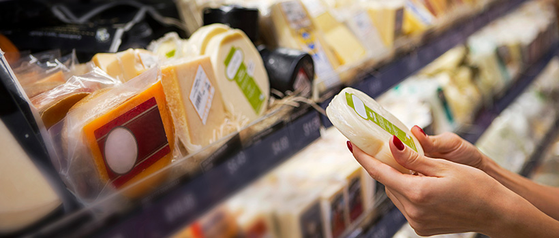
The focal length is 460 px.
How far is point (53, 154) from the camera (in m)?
0.419
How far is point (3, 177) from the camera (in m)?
0.382
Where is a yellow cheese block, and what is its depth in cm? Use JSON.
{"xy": [133, 137], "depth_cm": 45.0}
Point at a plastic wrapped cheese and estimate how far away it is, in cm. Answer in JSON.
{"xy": [369, 126], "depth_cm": 50.2}
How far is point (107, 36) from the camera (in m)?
0.620
